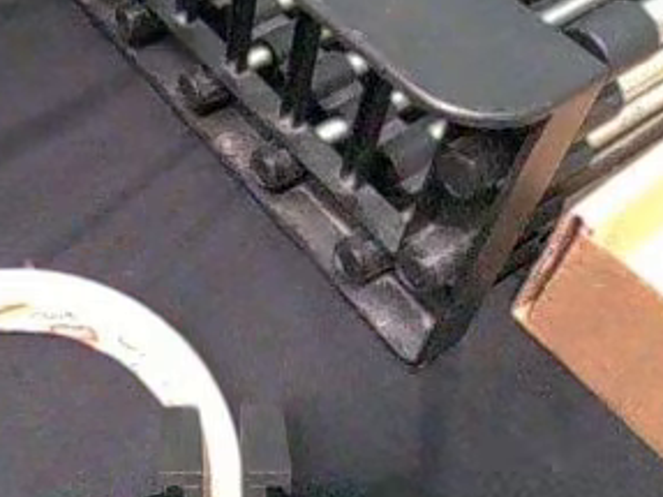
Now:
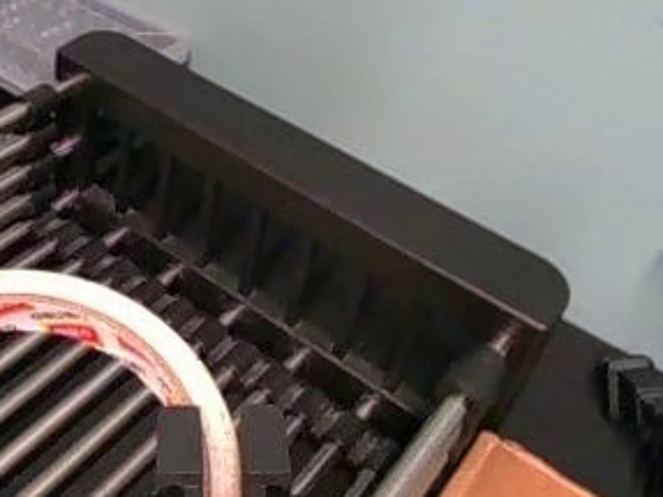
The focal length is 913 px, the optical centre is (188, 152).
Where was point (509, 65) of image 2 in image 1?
out of view
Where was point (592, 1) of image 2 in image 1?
out of view
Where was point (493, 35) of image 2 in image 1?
out of view
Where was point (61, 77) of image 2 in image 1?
out of view
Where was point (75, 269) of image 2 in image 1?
out of view
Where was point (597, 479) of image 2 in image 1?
out of view
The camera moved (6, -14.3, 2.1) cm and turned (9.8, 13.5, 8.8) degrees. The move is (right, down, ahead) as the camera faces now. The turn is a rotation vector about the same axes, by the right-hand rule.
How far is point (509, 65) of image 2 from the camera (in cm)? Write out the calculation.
Match in image 1: out of view, so can't triangulate
Depth ≈ 36.5 cm
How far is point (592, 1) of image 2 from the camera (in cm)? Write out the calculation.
Match in image 1: out of view, so can't triangulate
Depth ≈ 33.3 cm
